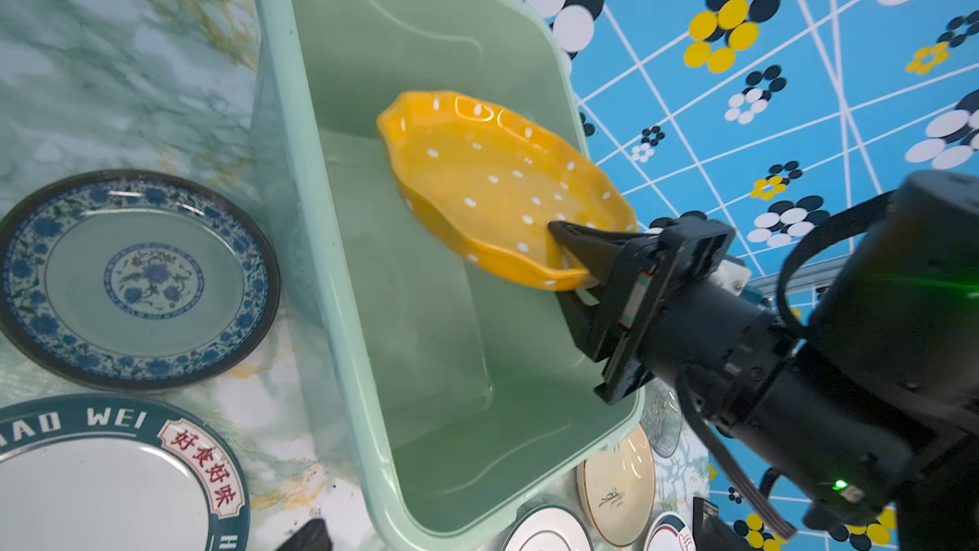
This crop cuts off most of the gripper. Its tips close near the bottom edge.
[request] Identify whether the yellow white-dotted plate located at (490, 177) is left or right of the gripper in the image. Answer in a sentence.
[reply] Relative to my fingers, the yellow white-dotted plate located at (490, 177) is on my left.
[request] How much reach is still needed along the approach axis to get level with the small blue-green patterned plate located at (130, 271)? Answer in a sentence.
[reply] The gripper's remaining advance to be level with the small blue-green patterned plate located at (130, 271) is 8.0 inches.
[request] In gripper-forward terms, how far away is the yellow white-dotted plate located at (490, 177) from the tips? Answer in a sentence.
[reply] In the gripper's forward direction, the gap from the tips to the yellow white-dotted plate located at (490, 177) measures 9.2 inches.
[request] My fingers vs the small blue-green patterned plate located at (130, 271): how far apart, left to right? Answer in a sentence.
[reply] To line the gripper up with the small blue-green patterned plate located at (130, 271), it needs to move 10.8 inches left.
